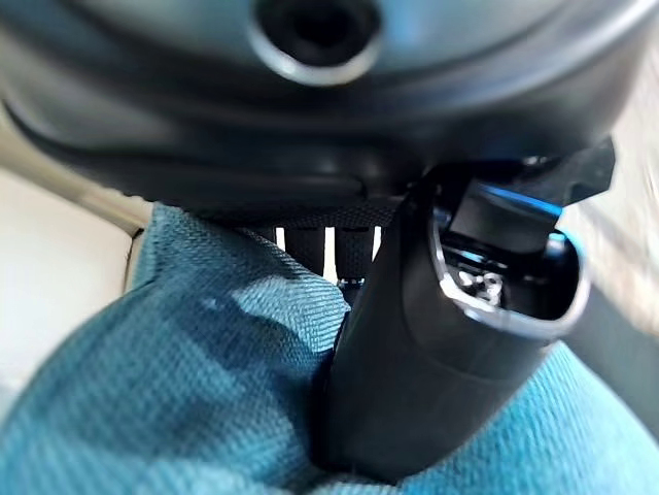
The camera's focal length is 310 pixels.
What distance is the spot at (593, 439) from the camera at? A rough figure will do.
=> approximately 0.07 m
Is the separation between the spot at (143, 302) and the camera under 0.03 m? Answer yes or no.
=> no
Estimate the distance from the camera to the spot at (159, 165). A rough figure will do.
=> approximately 0.06 m
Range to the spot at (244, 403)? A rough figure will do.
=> approximately 0.07 m
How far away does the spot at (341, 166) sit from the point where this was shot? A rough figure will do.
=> approximately 0.06 m
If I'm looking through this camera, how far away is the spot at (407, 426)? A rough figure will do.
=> approximately 0.06 m
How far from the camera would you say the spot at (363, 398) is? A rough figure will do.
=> approximately 0.07 m
